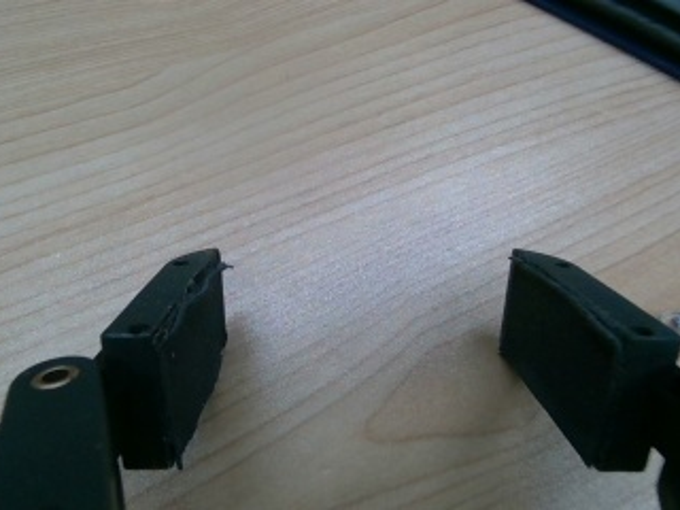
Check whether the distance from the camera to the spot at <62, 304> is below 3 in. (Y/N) N
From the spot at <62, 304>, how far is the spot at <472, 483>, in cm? 10.0 cm
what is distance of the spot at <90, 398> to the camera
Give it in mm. 56 mm
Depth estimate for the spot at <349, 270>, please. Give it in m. 0.115 m
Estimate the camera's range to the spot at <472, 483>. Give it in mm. 92 mm
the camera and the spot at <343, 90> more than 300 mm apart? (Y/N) N
